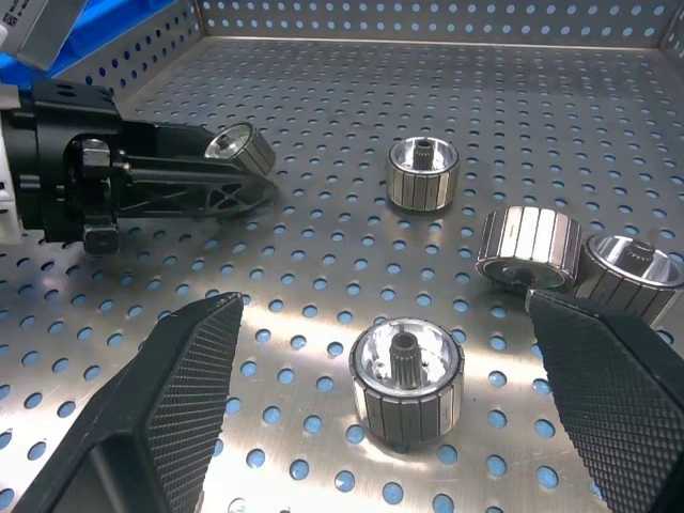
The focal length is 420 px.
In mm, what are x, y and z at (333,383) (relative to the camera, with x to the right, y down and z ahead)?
(-1, 51, 169)

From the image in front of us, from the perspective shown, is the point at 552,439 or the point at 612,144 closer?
the point at 552,439

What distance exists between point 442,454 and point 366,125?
22.9 cm

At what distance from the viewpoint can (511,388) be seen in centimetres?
16.0

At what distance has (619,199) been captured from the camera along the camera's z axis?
0.231m

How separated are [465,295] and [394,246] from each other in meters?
0.046

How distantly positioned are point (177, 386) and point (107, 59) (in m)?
0.363

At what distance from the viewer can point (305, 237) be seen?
22.8 centimetres

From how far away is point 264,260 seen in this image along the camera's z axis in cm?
21.9

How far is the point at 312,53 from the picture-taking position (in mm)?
407

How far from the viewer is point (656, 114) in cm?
29.1

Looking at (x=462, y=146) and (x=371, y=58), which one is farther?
(x=371, y=58)

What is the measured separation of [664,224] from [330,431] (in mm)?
199

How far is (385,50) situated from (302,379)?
34.4cm

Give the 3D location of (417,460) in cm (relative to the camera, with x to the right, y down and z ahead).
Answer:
(2.8, 7.0, 14.5)

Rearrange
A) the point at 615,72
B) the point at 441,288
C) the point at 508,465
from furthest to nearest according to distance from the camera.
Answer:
1. the point at 615,72
2. the point at 441,288
3. the point at 508,465

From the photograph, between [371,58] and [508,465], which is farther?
[371,58]

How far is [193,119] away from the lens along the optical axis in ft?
1.089

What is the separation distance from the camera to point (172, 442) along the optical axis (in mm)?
63

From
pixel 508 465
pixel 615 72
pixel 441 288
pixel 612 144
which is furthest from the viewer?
pixel 615 72

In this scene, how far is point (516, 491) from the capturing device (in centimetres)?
13.5

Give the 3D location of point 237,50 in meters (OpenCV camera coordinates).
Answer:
(-0.099, -0.208, 0.426)

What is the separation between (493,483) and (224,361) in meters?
0.103
